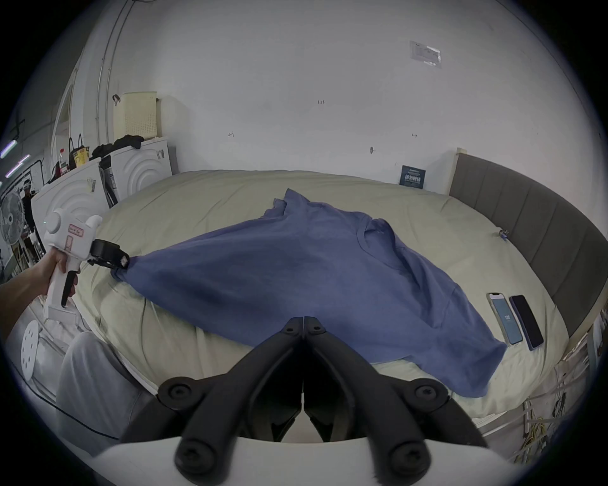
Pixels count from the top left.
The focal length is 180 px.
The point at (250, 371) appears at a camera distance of 5.6 cm.
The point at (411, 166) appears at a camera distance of 98.1 cm.
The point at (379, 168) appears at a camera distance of 104.7 cm.
